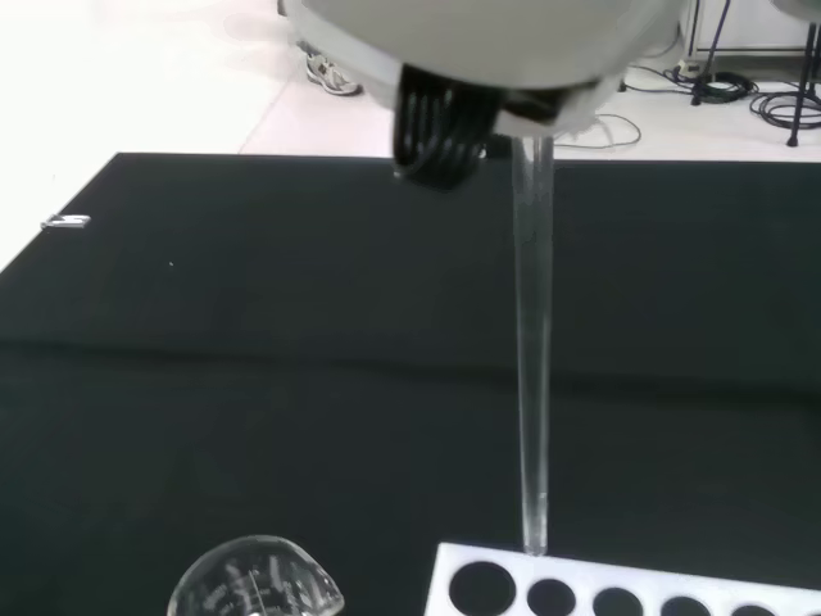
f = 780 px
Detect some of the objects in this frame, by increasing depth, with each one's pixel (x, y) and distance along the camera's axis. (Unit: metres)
1. white rack with holes: [466, 580]; 0.363 m
2. small silver metal object: [76, 221]; 0.810 m
3. coiled black cable: [778, 109]; 2.576 m
4. coiled black cable: [739, 87]; 2.722 m

